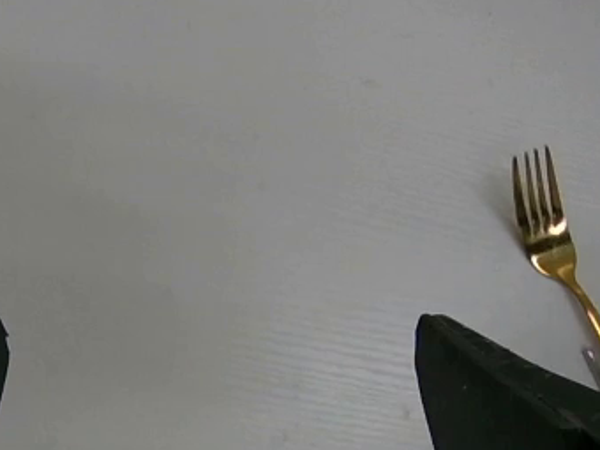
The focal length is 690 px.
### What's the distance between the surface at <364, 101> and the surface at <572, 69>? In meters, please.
~0.111 m

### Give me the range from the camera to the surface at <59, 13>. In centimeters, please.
~31.5 cm

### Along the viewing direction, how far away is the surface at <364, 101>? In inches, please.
~12.9 in

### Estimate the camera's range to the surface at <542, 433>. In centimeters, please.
~9.2 cm

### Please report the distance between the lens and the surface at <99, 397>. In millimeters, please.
~255 mm

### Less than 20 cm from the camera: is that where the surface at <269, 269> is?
nope

